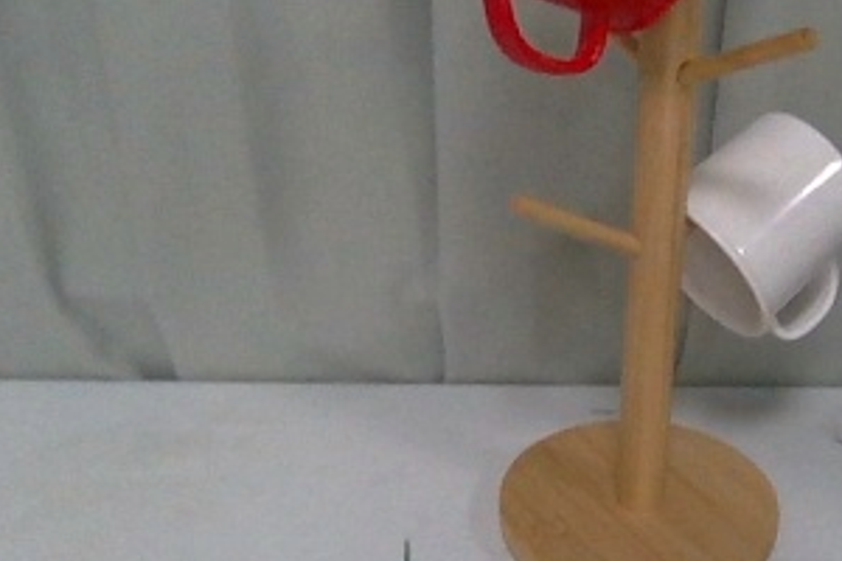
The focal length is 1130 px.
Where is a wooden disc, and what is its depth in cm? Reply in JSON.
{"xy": [705, 542], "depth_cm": 48.4}
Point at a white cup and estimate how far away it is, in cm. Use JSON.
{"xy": [773, 197], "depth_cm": 44.0}
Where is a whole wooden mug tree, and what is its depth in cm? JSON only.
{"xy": [630, 506], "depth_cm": 49.9}
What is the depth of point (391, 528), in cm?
50.8
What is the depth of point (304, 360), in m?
0.592
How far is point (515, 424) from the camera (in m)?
0.580
